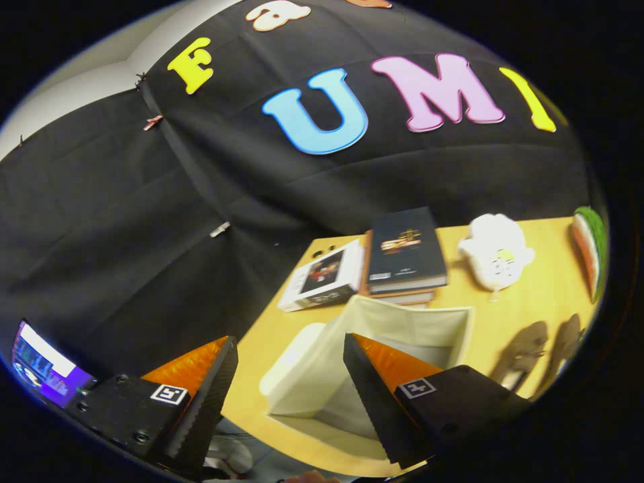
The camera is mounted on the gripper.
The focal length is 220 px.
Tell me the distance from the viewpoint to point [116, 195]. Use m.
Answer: Depth: 0.544 metres.
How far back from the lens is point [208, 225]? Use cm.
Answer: That's 88.9 centimetres.
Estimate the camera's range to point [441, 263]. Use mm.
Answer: Roughly 383 millimetres.
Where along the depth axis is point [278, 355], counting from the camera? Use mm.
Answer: 473 millimetres from the camera.
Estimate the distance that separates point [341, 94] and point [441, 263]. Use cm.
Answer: Somewhere around 59.7 centimetres.
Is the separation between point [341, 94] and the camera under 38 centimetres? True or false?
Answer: false
